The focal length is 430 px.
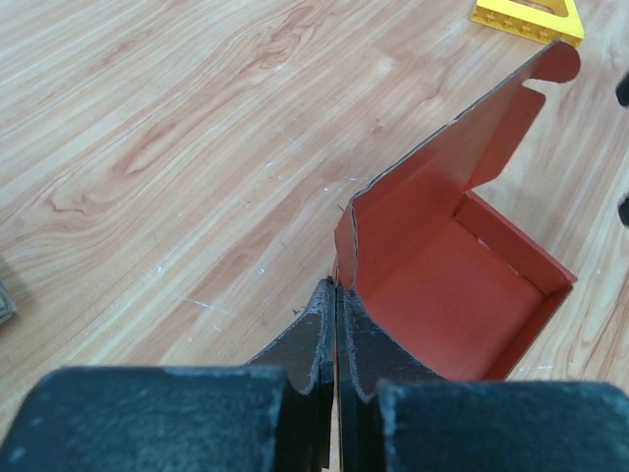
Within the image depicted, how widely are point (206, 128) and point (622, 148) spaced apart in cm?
31.1

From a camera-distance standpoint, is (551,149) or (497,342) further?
(551,149)

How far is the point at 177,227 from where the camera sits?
10.10 inches

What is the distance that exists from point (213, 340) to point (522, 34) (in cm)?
35.4

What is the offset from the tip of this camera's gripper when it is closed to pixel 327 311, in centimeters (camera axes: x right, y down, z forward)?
(-0.5, 0.1, -3.8)

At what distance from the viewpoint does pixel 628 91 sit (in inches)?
7.61

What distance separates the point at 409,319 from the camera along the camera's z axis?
23.5 centimetres

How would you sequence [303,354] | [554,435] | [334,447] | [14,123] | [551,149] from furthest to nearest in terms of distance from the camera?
[551,149] > [14,123] > [303,354] > [334,447] > [554,435]

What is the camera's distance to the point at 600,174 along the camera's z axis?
29.9 cm

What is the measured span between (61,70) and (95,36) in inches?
1.50

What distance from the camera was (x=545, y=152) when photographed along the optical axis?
0.304 meters

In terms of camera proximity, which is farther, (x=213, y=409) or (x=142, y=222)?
(x=142, y=222)

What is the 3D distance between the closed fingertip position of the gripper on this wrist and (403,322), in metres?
0.099

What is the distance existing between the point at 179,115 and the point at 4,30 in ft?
0.473

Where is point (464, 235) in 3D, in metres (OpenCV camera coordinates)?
(0.094, 0.000, 0.261)

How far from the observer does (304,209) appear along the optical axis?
0.879ft

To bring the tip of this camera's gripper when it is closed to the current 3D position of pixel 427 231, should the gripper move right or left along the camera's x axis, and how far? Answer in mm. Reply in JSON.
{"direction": "right", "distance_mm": 56}

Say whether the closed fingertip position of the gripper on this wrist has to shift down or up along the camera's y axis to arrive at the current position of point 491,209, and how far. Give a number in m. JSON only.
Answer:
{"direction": "up", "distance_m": 0.034}

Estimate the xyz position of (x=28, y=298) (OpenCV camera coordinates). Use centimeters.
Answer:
(-15.1, 3.3, 23.3)

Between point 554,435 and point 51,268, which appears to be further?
point 51,268

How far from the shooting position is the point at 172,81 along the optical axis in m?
0.306

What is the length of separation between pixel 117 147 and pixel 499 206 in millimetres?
253

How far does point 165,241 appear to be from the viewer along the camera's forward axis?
0.252 meters

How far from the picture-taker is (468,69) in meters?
0.336

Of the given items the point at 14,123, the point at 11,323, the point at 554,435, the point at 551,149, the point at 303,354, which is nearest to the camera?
the point at 554,435

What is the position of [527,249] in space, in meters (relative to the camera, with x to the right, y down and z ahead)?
(0.126, 0.008, 0.242)

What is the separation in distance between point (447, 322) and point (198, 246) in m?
0.150
